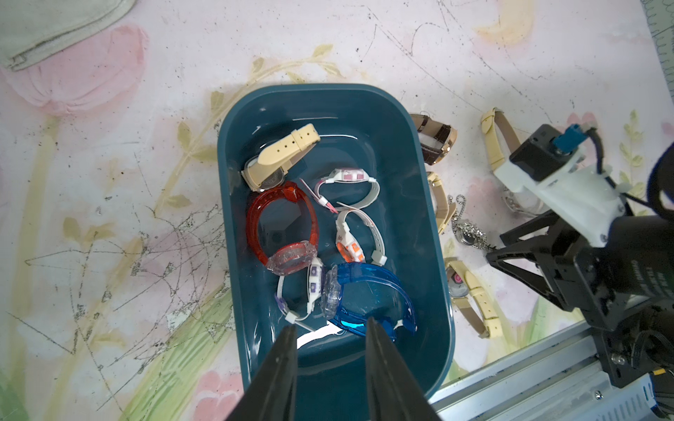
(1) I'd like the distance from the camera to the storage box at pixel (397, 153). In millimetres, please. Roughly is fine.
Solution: The distance from the camera to the storage box at pixel (397, 153) is 228 mm.
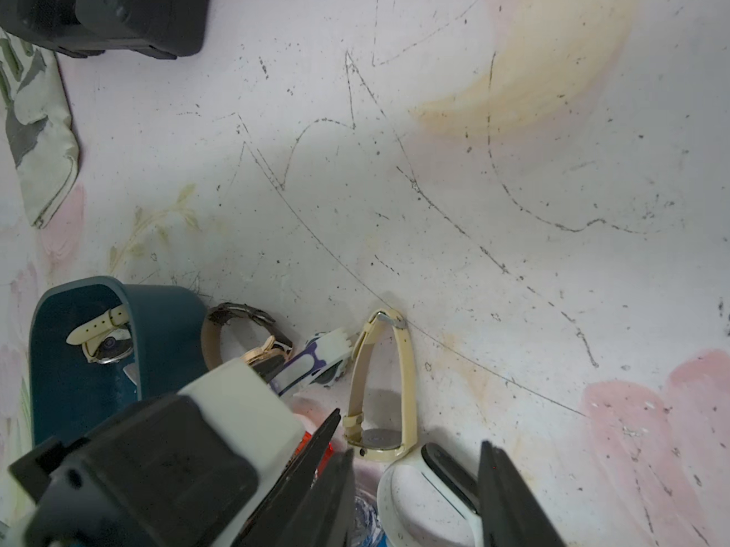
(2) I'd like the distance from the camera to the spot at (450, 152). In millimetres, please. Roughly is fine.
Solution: The distance from the camera to the spot at (450, 152) is 212 mm.
